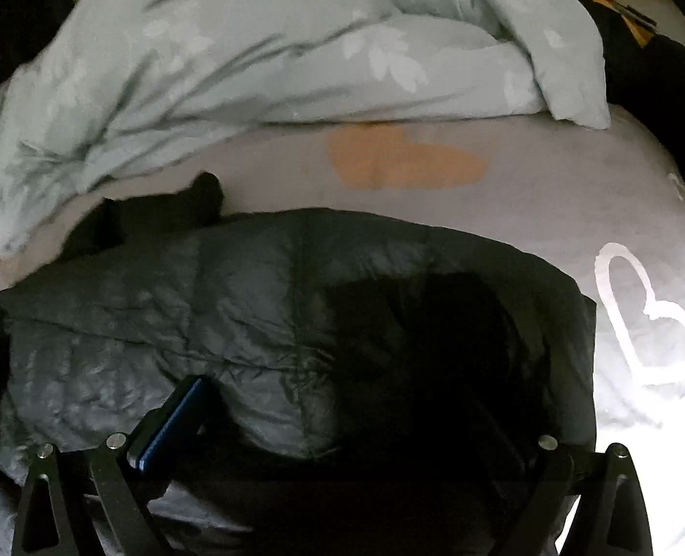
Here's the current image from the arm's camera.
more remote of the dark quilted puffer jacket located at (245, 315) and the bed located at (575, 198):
The bed
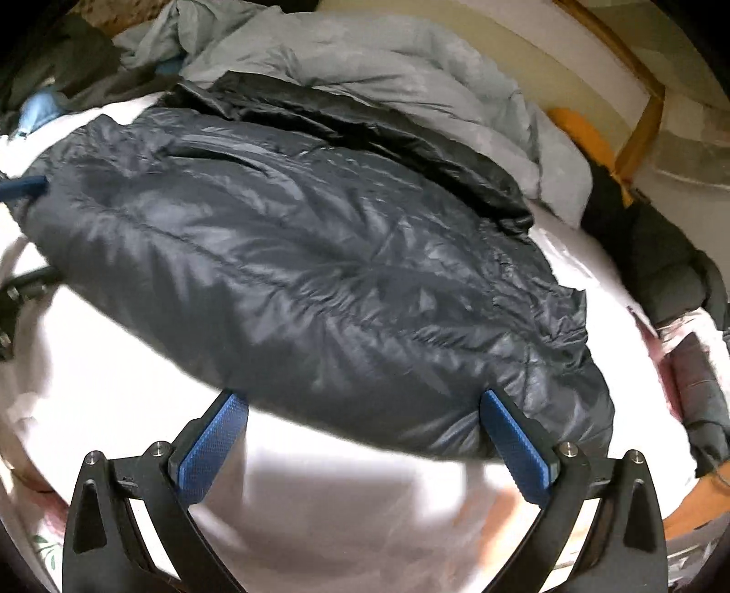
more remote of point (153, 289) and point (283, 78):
Point (283, 78)
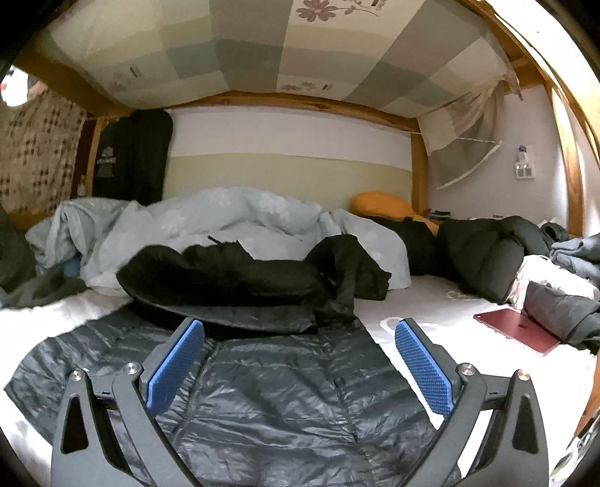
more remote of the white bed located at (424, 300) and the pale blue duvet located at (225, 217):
The pale blue duvet
